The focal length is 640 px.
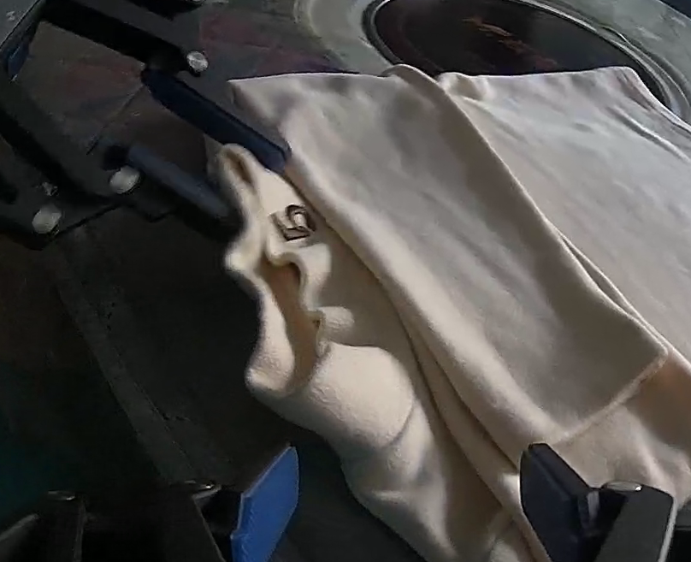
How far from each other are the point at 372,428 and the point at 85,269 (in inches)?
5.06

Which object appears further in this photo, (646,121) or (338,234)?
(646,121)

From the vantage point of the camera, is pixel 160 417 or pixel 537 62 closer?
pixel 160 417

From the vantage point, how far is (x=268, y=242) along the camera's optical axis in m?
0.220

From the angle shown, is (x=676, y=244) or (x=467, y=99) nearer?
(x=676, y=244)

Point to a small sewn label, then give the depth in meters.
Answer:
[294, 225], 0.232 meters

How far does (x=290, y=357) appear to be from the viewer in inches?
7.87

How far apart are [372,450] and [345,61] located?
274mm

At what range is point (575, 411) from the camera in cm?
20.2

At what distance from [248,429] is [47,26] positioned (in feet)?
1.077

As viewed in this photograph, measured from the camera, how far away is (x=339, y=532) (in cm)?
17.5

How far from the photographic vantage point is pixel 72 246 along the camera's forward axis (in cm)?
24.0

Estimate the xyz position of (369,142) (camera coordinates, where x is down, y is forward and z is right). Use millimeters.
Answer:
(-64, 292, 10)

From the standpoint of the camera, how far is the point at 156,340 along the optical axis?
0.707ft

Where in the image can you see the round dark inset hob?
[493,31]

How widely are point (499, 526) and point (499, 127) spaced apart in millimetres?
233

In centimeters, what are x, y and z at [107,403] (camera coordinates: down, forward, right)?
(4.0, 20.2, -8.1)

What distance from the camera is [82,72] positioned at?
334 millimetres

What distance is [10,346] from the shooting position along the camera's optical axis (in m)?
0.212
